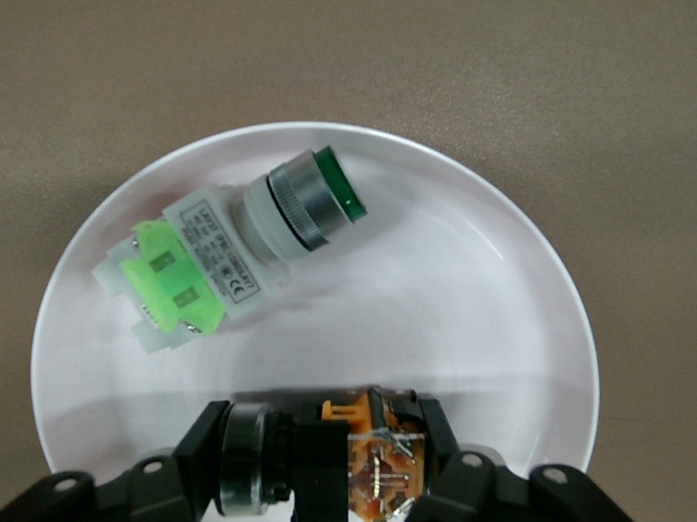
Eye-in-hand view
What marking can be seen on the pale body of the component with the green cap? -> A printed label with black text
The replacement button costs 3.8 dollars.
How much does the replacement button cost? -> The replacement button costs 3.8 dollars.
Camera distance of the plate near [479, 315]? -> About 0.144 meters
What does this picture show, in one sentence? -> A push-button switch with a green cap lies on a white plate, while a black gripper at the bottom edge is next to a part with a clear and orange body.
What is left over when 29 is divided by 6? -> The remainder is 5.
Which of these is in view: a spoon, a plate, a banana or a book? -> Plate
